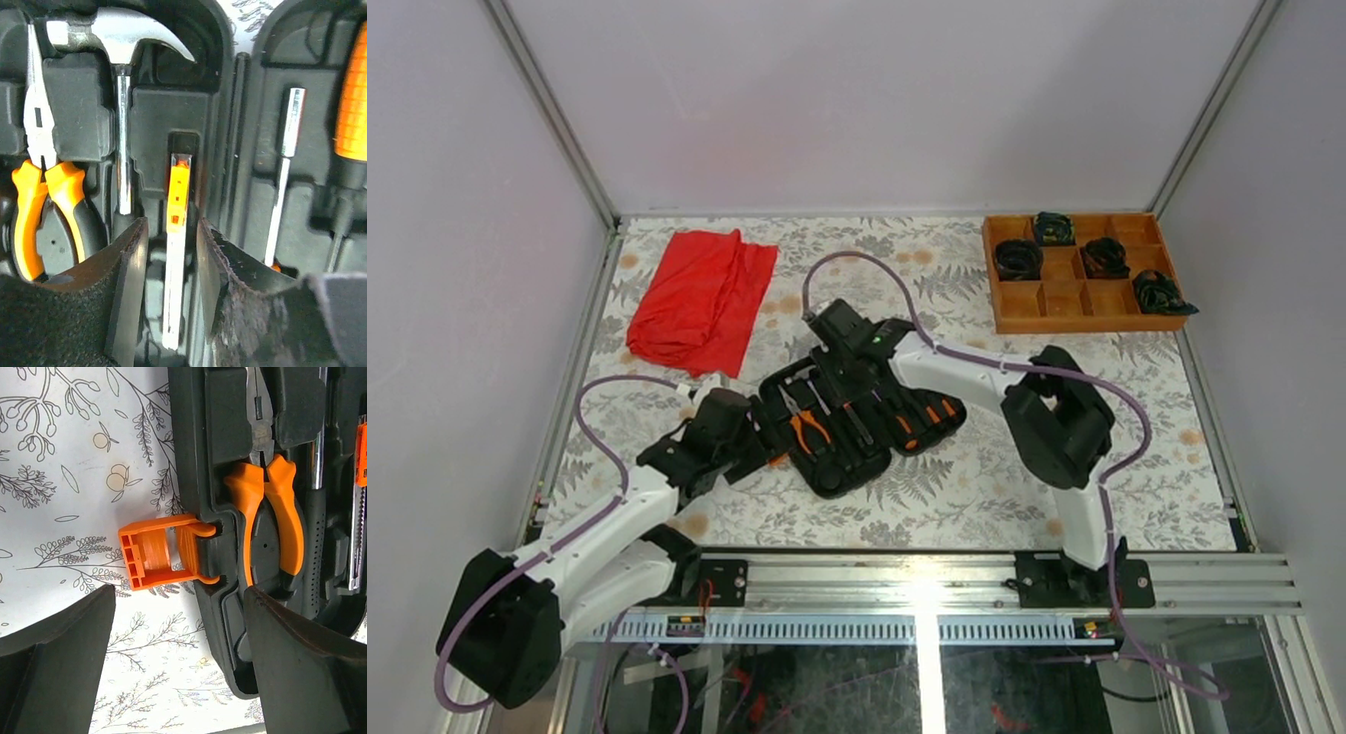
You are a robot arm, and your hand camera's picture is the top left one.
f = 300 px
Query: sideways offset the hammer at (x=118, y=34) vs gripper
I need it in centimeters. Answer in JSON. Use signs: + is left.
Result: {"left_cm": 2.5}
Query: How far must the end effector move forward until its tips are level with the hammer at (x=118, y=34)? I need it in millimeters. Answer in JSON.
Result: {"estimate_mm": 59}
